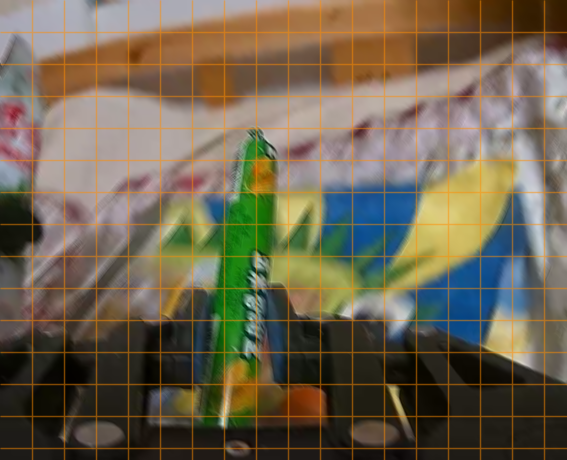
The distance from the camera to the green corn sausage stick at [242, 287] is 13.9 centimetres.
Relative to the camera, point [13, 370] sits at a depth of 7.3 centimetres.
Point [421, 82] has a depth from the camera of 55.4 centimetres.
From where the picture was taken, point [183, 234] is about 48.7 centimetres away.
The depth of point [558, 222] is 34.4 centimetres.
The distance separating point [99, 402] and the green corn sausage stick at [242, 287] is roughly 7.7 centimetres.
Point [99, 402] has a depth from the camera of 6.4 centimetres.
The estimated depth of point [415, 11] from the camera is 57.6 centimetres.
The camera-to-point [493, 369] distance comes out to 7.7 centimetres.
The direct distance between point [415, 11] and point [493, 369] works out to 61.1 centimetres.
